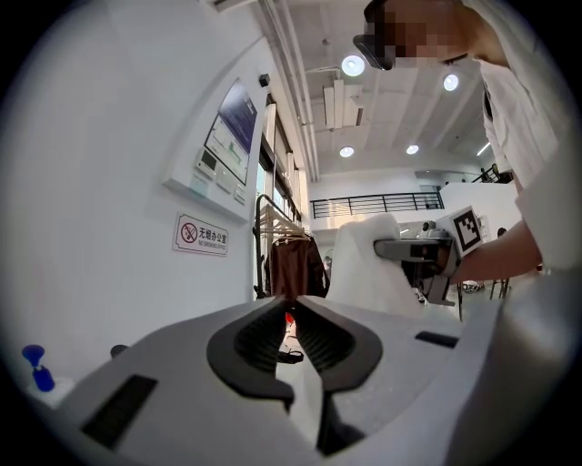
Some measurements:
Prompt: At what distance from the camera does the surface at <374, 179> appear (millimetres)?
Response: approximately 5376 millimetres

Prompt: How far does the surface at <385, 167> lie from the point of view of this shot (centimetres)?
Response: approximately 521.2 centimetres

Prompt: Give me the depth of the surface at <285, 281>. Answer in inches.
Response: approximately 50.7 inches

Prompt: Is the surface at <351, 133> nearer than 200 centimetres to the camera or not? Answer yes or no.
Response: no

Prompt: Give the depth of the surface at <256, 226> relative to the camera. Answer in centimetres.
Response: approximately 72.9 centimetres

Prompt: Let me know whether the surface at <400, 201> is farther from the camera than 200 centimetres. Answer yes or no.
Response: yes

